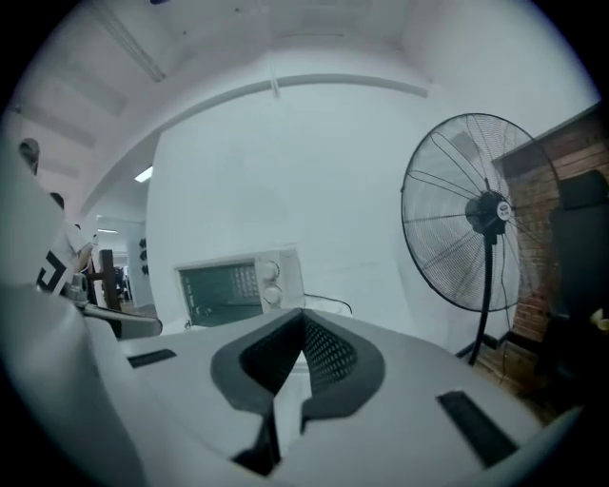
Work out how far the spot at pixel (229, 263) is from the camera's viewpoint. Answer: 15.1 inches
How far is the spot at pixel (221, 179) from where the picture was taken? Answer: 26.5 inches
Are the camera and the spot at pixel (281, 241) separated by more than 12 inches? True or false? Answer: True
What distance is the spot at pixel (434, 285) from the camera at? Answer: 17.1 inches
